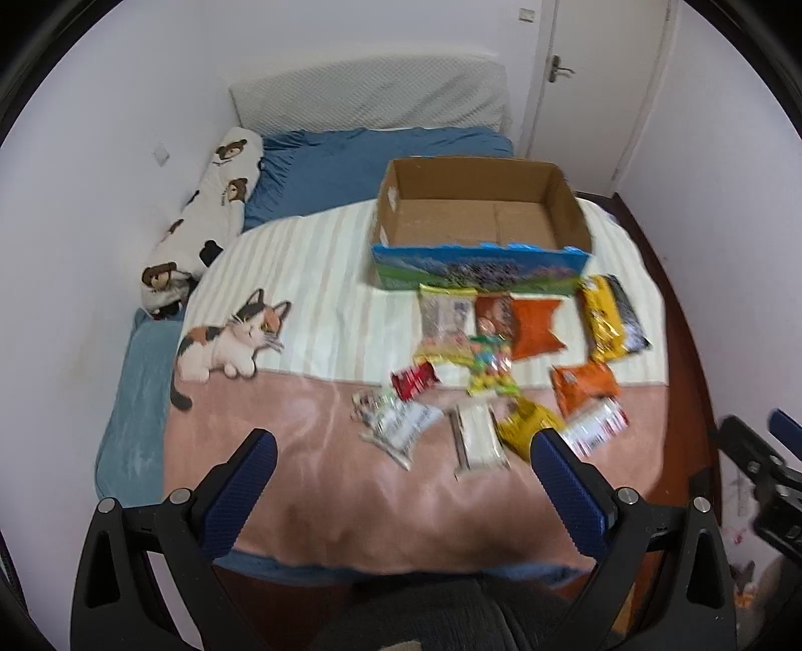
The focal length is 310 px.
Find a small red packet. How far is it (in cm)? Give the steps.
Position in the image: (413, 380)
Endpoints: (394, 389), (434, 372)
Apparent size = sqrt((434 - 394)^2 + (389 - 372)^2) = 43 px
True size ≈ 6.0 cm
Distance = focal length * true size / apparent size = 310 * 6.0 / 43 = 43.3 cm
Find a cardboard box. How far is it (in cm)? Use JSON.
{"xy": [491, 225], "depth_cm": 55.3}
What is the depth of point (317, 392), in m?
0.445
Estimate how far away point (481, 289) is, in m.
0.477
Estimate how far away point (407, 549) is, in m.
0.350
